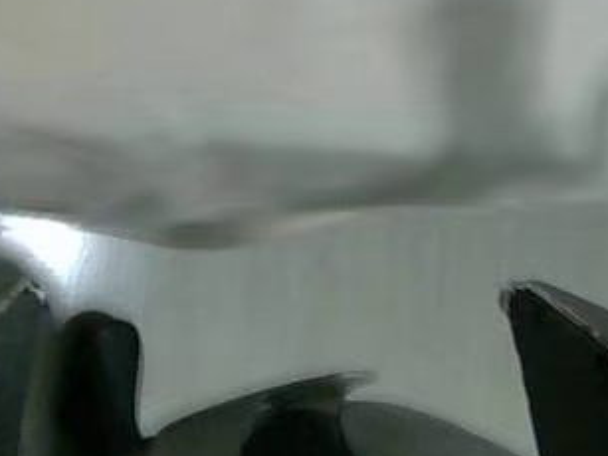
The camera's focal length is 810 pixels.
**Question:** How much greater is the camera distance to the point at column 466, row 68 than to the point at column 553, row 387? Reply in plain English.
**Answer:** From the camera, the point at column 466, row 68 is more distant than the point at column 553, row 387 by 7.9 inches.

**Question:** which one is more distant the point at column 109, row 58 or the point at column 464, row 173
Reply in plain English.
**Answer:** Comparing the point at column 109, row 58 with the point at column 464, row 173, the object at greater depth is the point at column 464, row 173.

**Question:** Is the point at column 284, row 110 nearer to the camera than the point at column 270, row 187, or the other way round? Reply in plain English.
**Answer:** Comparing how far the point at column 270, row 187 and the point at column 284, row 110 are from the camera, the nearer is the point at column 284, row 110.

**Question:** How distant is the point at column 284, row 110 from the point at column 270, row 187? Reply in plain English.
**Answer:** Measured in 3D, the distance from the point at column 270, row 187 to the point at column 284, row 110 is 2.0 inches.

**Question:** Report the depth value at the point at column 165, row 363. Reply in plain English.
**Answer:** From the viewpoint of this photo, the point at column 165, row 363 is 29.8 inches away.

